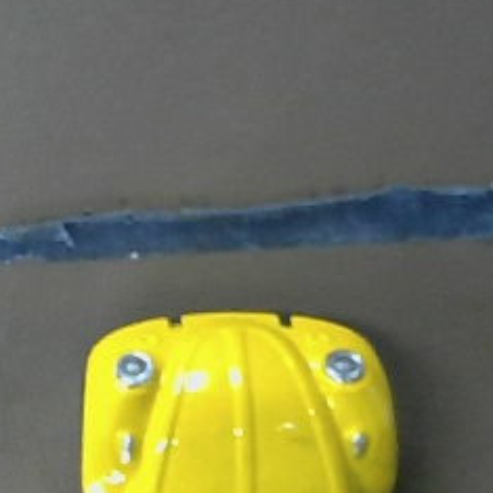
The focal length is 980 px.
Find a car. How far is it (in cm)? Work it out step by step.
Pixel: (236, 433)
Endpoints: (82, 461), (397, 461)
Span in the image = 397 - 82 = 315 px
Real span: about 4.7 cm
Depth = focal length * real span / span in the image = 980 * 4.7 / 315 = 14.6 cm
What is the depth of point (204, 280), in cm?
16.2
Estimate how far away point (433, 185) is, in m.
0.160
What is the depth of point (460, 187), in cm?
16.0
